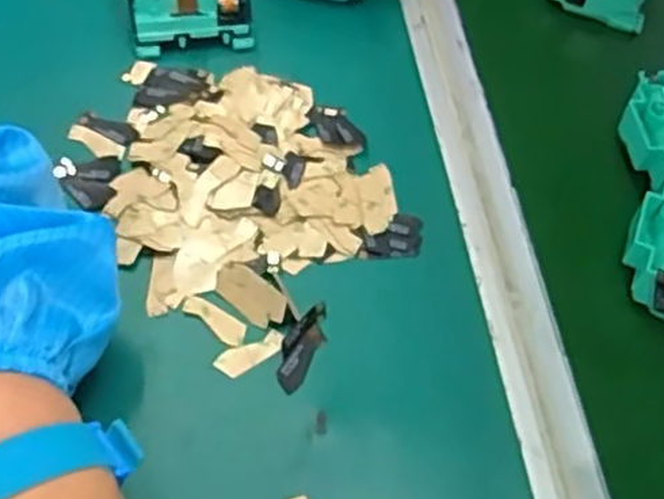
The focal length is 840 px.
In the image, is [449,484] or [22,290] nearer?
[22,290]

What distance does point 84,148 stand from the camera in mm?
479

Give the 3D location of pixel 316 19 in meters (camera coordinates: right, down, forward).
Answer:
(-0.010, -0.150, 0.545)

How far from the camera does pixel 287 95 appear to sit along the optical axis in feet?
1.639

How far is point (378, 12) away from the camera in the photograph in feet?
1.807

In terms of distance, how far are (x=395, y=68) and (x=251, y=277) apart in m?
0.179

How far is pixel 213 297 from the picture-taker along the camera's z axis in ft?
1.423

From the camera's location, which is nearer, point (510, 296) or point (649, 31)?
point (510, 296)

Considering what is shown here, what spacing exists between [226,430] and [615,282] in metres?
0.236

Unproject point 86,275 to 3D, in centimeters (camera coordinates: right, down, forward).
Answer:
(-10.3, 1.1, 35.0)

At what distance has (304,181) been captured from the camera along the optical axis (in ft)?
1.551

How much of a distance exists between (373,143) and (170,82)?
12.8 centimetres

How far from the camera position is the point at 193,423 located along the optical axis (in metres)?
0.398

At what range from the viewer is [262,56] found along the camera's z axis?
0.522 metres

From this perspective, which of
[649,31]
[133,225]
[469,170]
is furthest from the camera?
[649,31]

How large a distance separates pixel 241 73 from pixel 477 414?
0.792 ft

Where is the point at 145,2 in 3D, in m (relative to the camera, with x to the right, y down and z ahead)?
(-0.111, -0.147, 0.499)

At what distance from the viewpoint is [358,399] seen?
41.6 cm

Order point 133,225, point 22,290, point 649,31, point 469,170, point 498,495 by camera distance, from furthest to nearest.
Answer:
point 649,31 > point 469,170 > point 133,225 > point 498,495 > point 22,290

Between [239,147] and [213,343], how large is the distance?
11.5 centimetres

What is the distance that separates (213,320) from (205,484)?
85 millimetres

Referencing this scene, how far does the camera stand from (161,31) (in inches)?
19.94

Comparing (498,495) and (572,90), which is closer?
(498,495)
